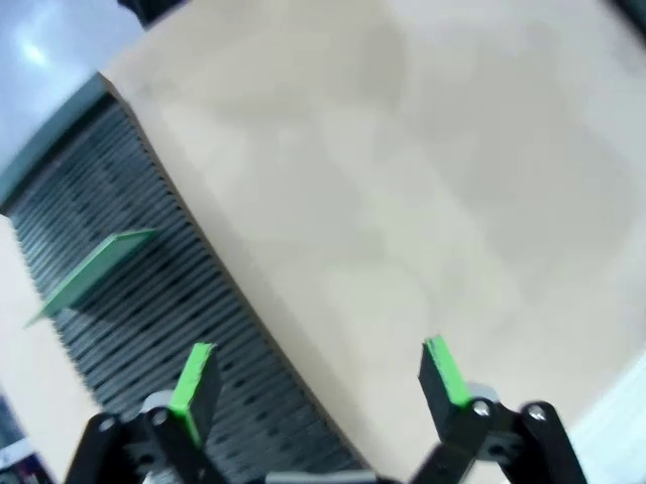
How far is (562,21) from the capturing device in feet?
0.99

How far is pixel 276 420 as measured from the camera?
269 mm

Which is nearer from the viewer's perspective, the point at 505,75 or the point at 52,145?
the point at 52,145

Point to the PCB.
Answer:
(92, 274)

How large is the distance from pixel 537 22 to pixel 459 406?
41.7 cm

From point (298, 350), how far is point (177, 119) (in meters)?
0.23

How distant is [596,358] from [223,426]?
14.25 inches

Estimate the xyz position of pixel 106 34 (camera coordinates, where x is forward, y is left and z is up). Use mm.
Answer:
(1290, 1008, 993)

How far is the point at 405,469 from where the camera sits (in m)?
0.29

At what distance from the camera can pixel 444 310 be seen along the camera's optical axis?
29.3 centimetres

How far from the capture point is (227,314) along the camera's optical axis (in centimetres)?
27.3

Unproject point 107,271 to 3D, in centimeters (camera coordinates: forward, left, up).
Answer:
(27.7, 18.4, -2.1)

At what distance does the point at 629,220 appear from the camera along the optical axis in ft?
0.96

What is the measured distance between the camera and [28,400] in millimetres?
293

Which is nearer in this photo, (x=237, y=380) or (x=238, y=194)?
(x=237, y=380)

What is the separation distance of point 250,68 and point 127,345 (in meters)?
0.27

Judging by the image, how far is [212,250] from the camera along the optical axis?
0.30 metres
